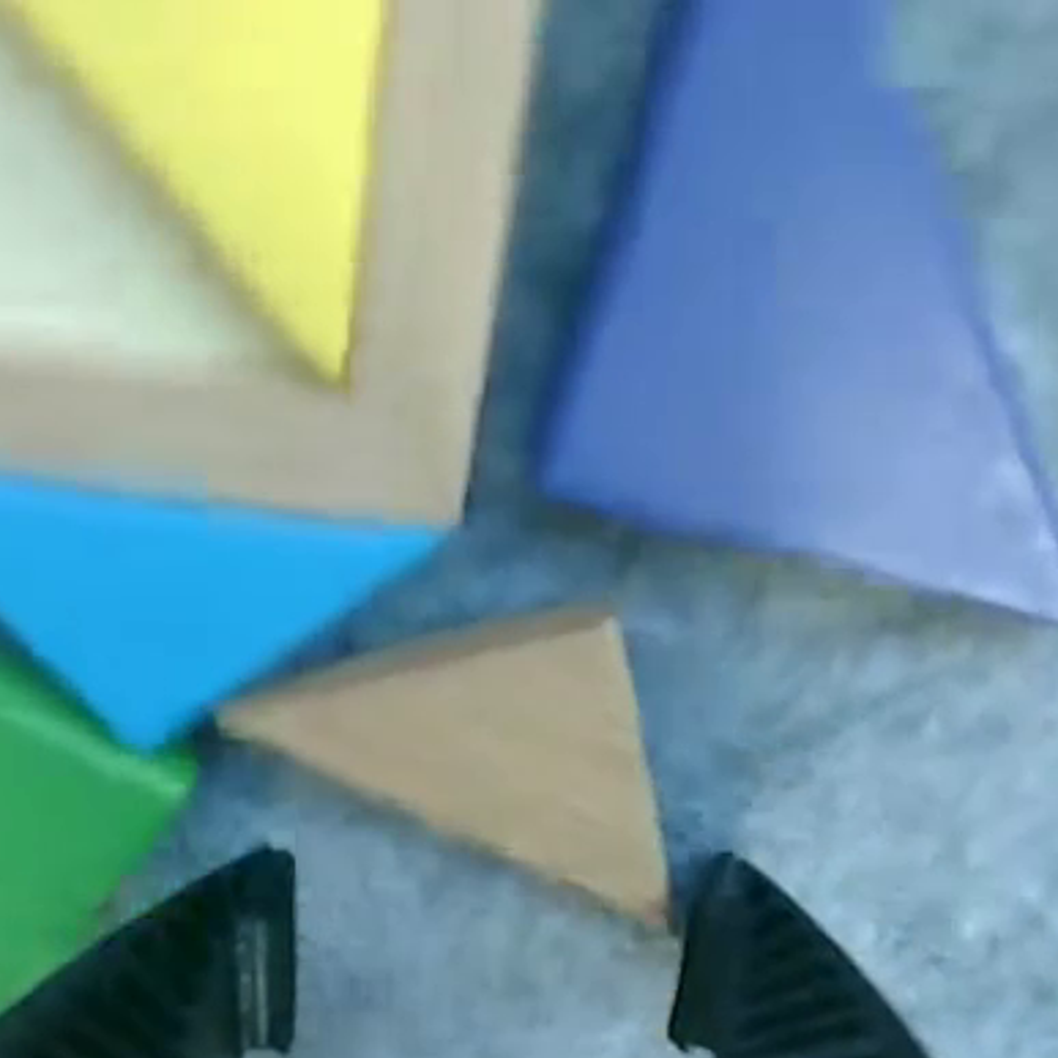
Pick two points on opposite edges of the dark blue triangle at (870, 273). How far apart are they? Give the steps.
True size: about 3.4 cm
Opposite edges: (806, 554), (910, 103)
Size in pixels = sqrt((910 - 806)^2 + (554 - 103)^2) = 463 px
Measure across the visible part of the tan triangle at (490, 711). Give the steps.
True size: about 2.1 cm
Opposite edges: (438, 829), (533, 617)
Size in pixels = sqrt((533 - 438)^2 + (829 - 617)^2) = 232 px
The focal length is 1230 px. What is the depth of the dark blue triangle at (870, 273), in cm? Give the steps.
Distance = focal length * true size / size in pixels = 1230 * 3.4 / 463 = 9.0 cm
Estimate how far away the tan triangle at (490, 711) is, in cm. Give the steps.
Distance = focal length * true size / size in pixels = 1230 * 2.1 / 232 = 11.1 cm
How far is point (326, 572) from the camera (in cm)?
10.4
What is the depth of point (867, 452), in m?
0.10
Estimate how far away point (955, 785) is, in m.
0.12
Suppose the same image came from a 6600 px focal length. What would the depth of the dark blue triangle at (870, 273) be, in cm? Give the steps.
Distance = focal length * true size / size in pixels = 6600 * 3.4 / 463 = 48.5 cm
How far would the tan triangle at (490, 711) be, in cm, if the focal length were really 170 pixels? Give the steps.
Distance = focal length * true size / size in pixels = 170 * 2.1 / 232 = 1.5 cm
